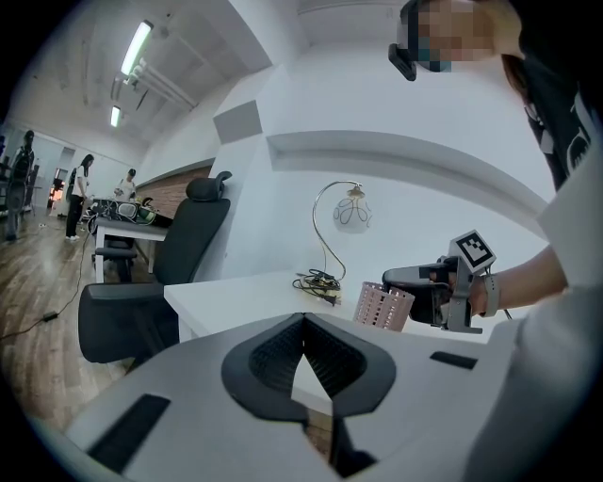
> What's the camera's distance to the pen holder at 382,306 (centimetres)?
18.1 centimeters.
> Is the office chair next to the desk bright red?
No, the office chair is black.
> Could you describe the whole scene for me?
This is a bright indoor room with white walls, a wood-look floor and long ceiling lights, seen through a fisheye lens with dark gripper jaws in the foreground. On the right, a person whose face is pixelated works at a white desk that holds a curved lamp, a coiled cable and a pinkish container with holes. On the left there is a black office chair, with another cluttered table and a few people standing farther back.
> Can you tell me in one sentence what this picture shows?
A wide-angle view from a gripper shows a person at a white desk using another hand-held gripper on a pinkish basket-like container, with a curved lamp and a black office chair nearby.
